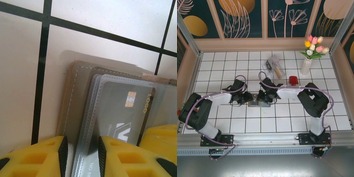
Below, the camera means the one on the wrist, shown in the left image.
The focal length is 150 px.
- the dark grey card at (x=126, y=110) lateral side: right
